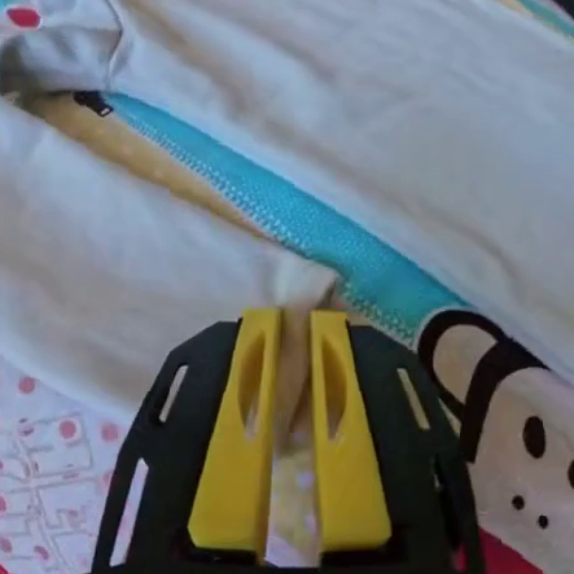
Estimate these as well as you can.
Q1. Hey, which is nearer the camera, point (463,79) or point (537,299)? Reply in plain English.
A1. Point (537,299) is closest.

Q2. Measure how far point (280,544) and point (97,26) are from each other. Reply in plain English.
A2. I get 13in.

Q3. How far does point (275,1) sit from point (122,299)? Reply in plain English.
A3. Around 12in, point to point.

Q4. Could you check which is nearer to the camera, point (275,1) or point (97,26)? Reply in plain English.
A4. Point (97,26) is closest.

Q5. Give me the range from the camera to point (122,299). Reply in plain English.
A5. It's 6in away.

